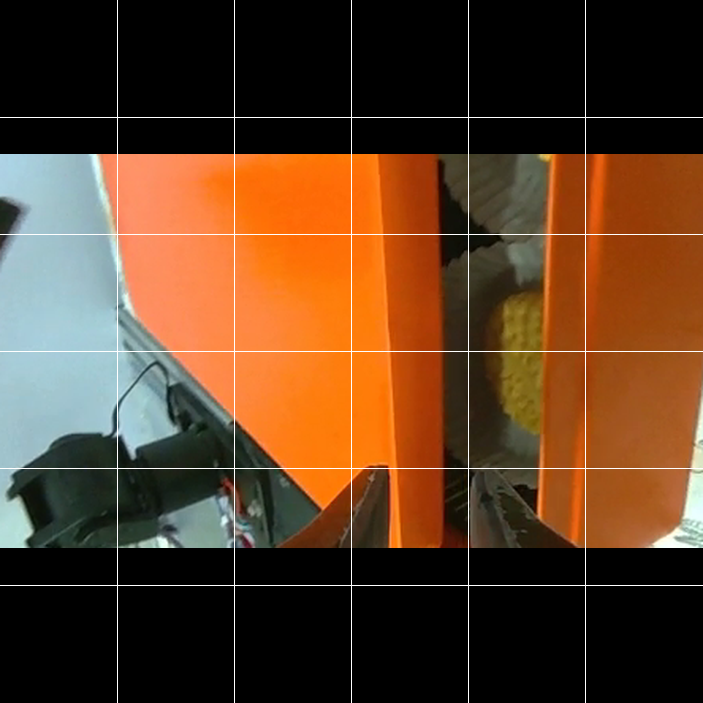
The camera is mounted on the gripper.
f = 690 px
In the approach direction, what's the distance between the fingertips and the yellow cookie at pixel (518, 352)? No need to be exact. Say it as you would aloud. Seven centimetres.
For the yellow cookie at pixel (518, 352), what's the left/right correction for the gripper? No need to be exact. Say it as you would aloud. Three centimetres to the right.
